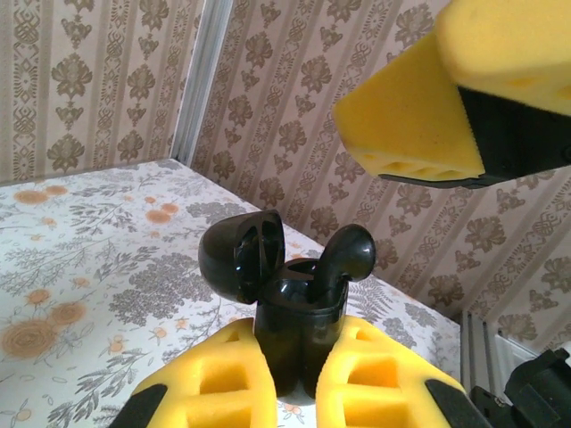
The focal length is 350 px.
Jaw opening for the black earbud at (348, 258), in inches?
0.5 in
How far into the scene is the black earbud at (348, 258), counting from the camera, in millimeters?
87 mm
